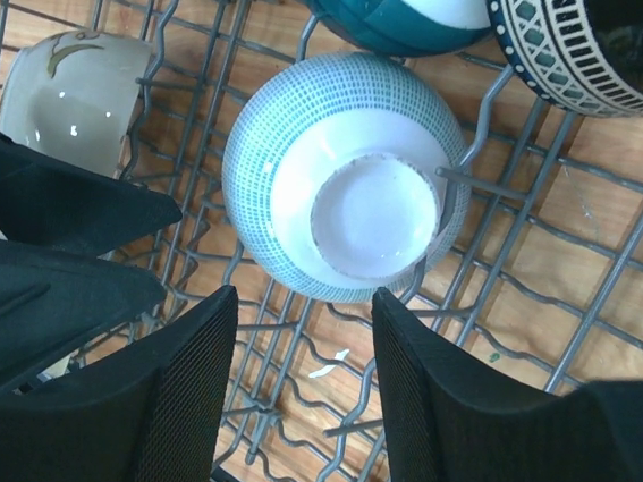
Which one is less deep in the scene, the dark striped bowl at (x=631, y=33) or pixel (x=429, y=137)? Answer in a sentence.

The dark striped bowl at (x=631, y=33) is nearer.

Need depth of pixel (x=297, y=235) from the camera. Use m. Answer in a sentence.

It's 0.18 metres away.

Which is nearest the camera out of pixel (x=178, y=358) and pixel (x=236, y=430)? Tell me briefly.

Closer: pixel (x=178, y=358)

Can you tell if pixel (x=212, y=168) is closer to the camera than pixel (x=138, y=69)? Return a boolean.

false

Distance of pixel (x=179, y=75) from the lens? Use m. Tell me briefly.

Maybe 0.33 metres.

